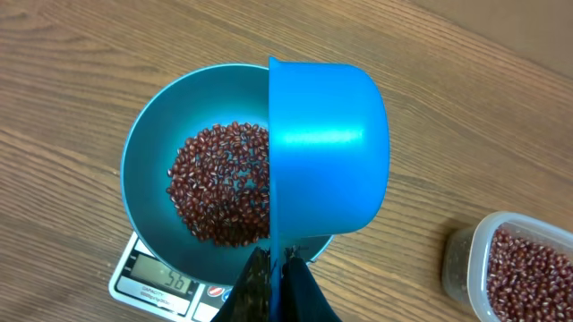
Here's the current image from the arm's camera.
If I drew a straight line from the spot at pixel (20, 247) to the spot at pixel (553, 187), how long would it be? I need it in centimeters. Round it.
61 cm
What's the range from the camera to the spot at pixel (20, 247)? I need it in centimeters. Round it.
26 cm
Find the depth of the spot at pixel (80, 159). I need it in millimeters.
282 mm
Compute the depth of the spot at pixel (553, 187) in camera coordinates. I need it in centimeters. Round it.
39 cm
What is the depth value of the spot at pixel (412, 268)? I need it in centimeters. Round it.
32 cm
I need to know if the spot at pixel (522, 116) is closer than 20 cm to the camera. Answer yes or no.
no
